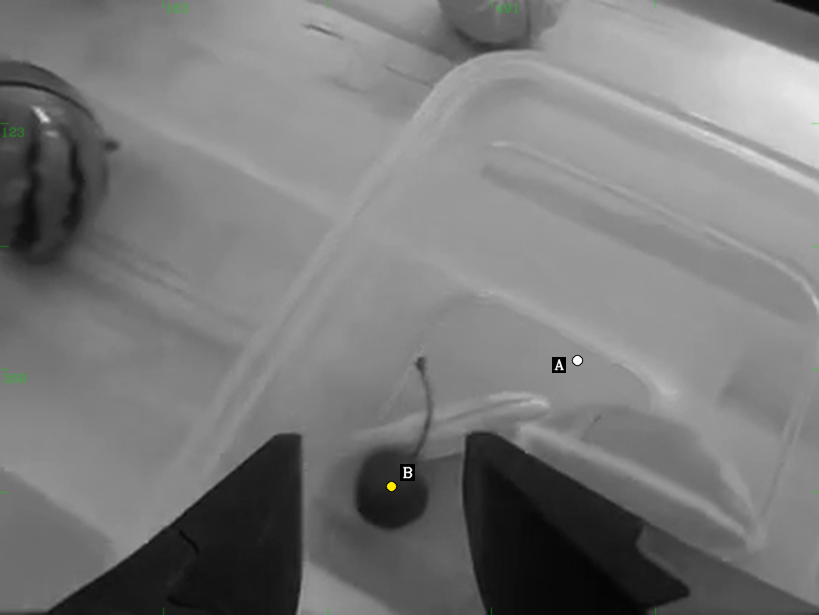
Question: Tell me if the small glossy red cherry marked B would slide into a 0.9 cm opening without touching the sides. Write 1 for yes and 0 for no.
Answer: 0

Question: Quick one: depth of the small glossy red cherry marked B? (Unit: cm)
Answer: 22 cm

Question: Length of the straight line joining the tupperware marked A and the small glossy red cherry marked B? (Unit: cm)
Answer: 8 cm

